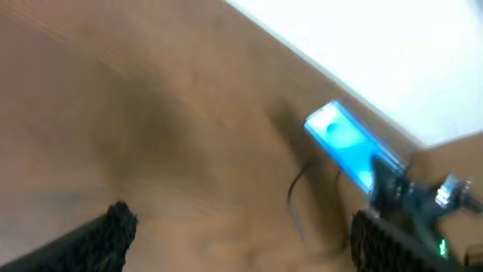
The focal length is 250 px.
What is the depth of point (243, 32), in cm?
58.9
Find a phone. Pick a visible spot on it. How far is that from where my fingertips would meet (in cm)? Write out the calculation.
Where the fingertips would meet: at (241, 223), depth ≈ 9.5 cm
Phone: at (333, 125), depth ≈ 39.0 cm
Forward = object depth - fingertip depth = 39.0 - 9.5 = 29.5 cm
Right of the fingertips ≈ 14.4 cm
Down from the fingertips ≈ -5.1 cm
Total distance = √(forward² + right² + down²) = √(29.5² + 14.4² + (-5.1)²) = 33.2 cm
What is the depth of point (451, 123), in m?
0.941
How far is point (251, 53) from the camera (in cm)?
58.4
